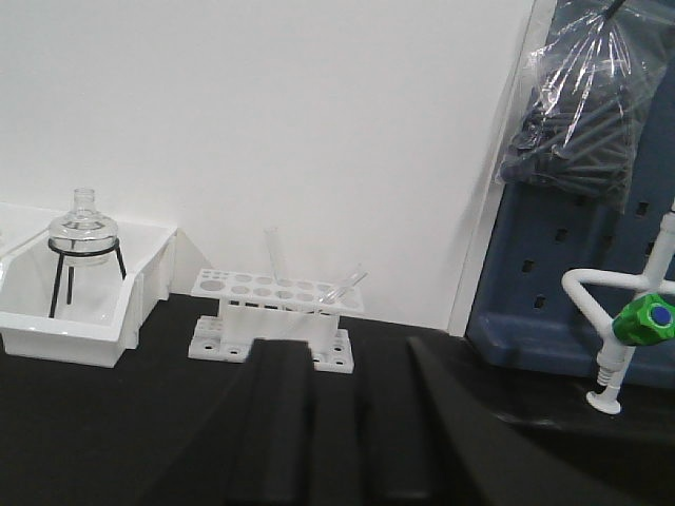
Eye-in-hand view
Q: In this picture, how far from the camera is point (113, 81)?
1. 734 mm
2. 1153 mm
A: 1
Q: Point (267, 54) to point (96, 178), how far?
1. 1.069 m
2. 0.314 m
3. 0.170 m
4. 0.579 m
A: 2
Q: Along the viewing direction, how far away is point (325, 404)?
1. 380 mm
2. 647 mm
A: 2
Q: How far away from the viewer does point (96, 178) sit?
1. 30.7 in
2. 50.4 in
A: 1
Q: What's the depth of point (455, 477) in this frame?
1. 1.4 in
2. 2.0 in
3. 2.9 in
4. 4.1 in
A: 3
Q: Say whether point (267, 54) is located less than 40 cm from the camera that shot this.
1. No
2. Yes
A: 1
